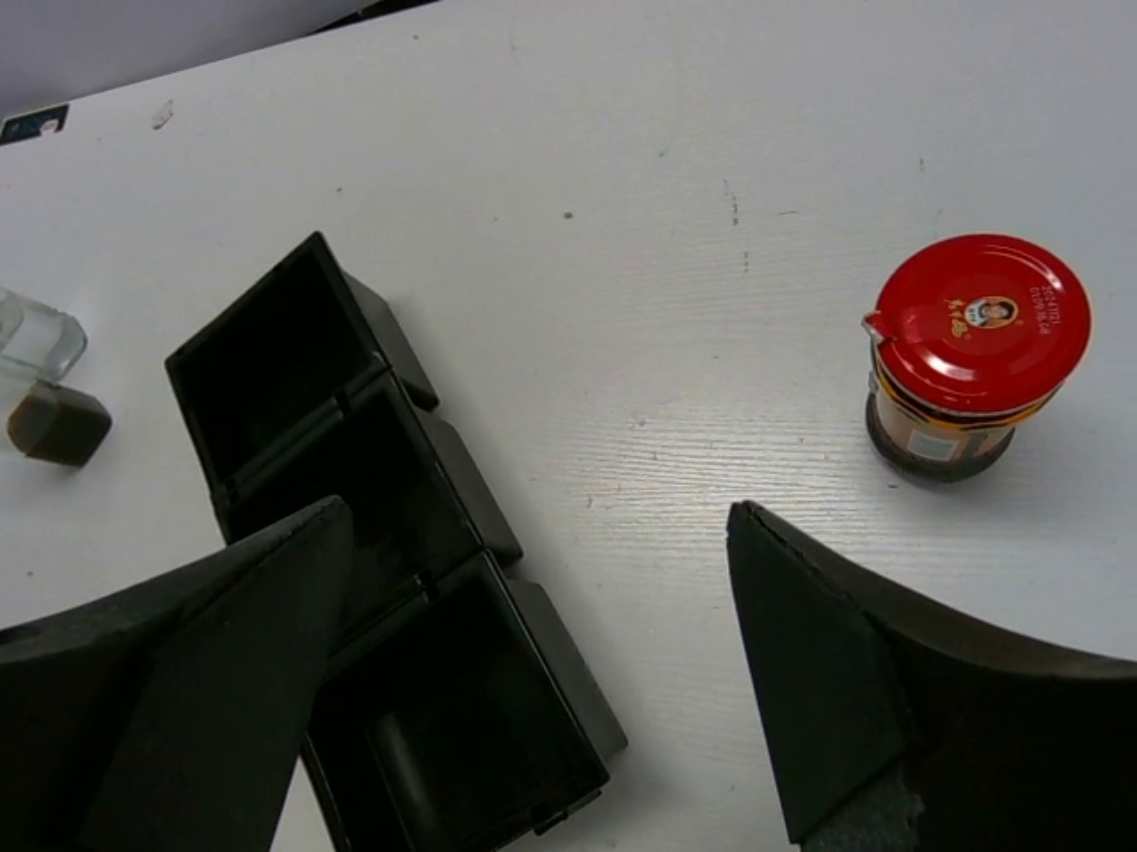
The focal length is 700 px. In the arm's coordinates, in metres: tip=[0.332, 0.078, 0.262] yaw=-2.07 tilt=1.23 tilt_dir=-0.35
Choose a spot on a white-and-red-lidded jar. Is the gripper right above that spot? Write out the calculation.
White-and-red-lidded jar: at (977, 327)
Where the gripper would land: (728, 603)
Offset right in the picture ≈ 0.111 m
Offset up in the picture ≈ 0.079 m
Picture right, in the arm's axes = (cos(yaw), sin(yaw)) = (cos(-2.07), sin(-2.07)) = (-0.479, -0.878)
Picture up, in the arm's axes = (-sin(yaw), cos(yaw)) = (0.878, -0.479)
Move = offset right × picture right + offset up × picture up = 0.111 × (-0.479, -0.878) + 0.079 × (0.878, -0.479) = (0.016, -0.135) m
Target = tip + move = (0.332, 0.078) + (0.016, -0.135) = (0.348, -0.057) m
Distance to move = √(0.016² + (-0.135)²) = 0.136 m
Lined up (within 0.02 m)? 0.136 ≥ 0.02, so no
